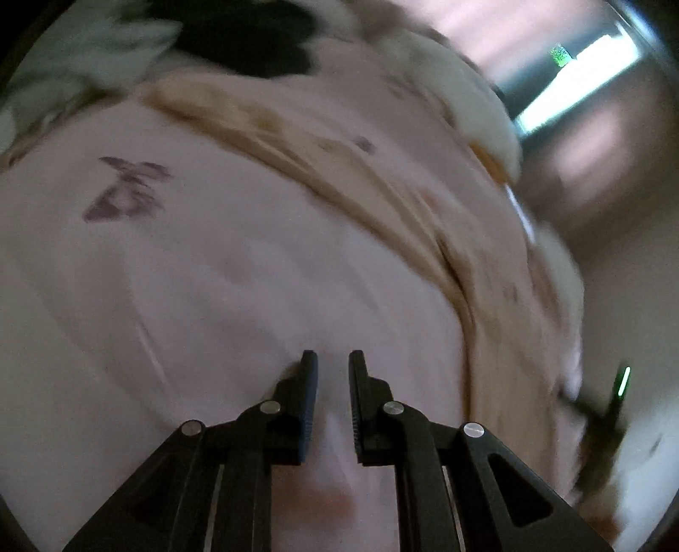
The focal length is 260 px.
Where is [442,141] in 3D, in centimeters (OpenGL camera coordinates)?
(21.3, 29.8, -44.5)

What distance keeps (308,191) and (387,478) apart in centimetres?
22.1

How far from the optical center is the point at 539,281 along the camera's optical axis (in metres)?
0.489

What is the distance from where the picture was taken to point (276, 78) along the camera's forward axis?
0.952ft

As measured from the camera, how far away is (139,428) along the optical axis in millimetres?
73

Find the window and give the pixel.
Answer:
[581, 76]

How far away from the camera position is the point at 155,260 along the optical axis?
11.2 cm

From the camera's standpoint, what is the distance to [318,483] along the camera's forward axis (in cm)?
10.8

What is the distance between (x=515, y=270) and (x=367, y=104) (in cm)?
44.9

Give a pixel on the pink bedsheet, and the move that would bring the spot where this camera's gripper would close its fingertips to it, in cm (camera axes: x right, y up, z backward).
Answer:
(212, 297), offset (-6.6, 2.8, 0.6)

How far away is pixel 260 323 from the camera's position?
134mm

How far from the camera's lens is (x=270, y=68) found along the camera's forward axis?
11.42 inches

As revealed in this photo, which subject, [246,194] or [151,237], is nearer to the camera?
[151,237]

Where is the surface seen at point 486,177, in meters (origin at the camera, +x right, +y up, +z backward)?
(0.342, 0.249, -0.493)

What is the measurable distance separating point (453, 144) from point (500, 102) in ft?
0.644

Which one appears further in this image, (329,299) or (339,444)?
(329,299)

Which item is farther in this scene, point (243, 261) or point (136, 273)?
point (243, 261)

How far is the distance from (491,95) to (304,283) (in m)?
0.606

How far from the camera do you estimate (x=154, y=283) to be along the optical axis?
0.107 meters
